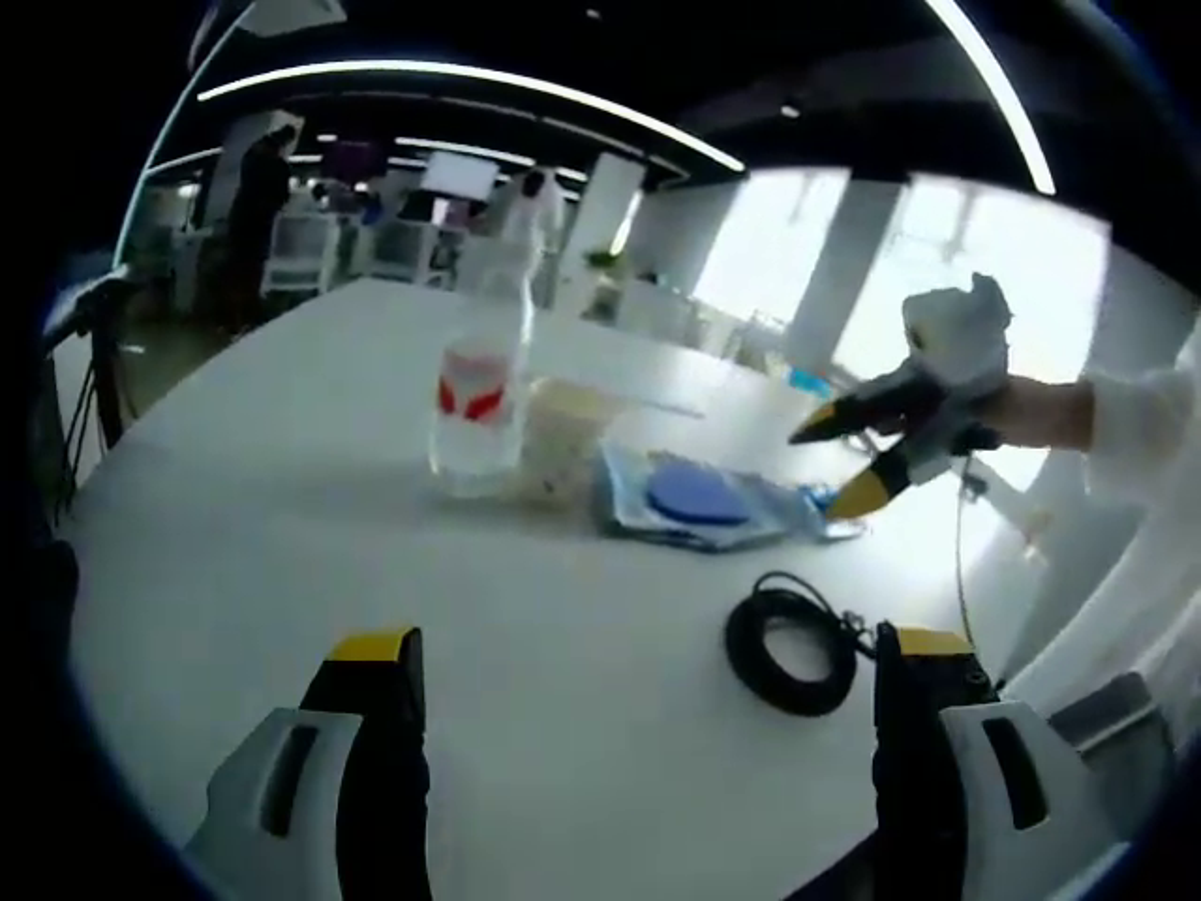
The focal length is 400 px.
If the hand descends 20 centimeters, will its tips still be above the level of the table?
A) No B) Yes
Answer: A
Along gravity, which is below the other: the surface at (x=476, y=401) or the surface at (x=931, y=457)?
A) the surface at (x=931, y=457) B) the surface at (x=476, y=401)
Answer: B
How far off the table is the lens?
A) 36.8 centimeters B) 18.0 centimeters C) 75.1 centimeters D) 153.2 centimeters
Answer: B
